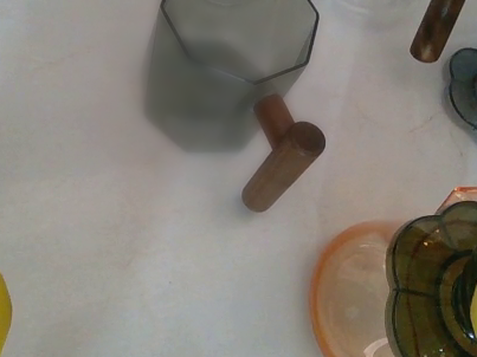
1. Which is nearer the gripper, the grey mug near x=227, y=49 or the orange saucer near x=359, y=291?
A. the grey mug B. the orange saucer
B
